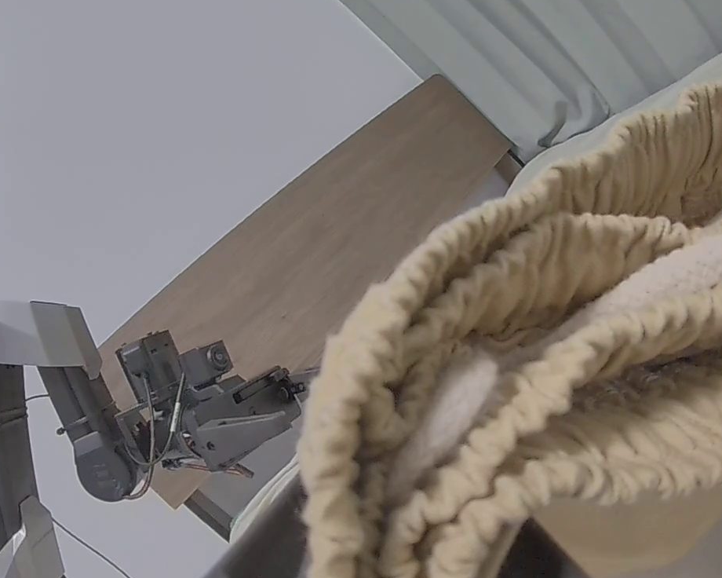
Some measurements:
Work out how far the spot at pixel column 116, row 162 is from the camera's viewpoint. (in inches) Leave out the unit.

40

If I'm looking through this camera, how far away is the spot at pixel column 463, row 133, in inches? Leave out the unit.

51

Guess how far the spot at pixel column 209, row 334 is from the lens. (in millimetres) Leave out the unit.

966

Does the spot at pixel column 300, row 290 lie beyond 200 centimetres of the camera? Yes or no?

No.

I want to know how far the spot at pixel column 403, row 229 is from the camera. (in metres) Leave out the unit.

1.17

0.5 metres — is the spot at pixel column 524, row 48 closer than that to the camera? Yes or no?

No.

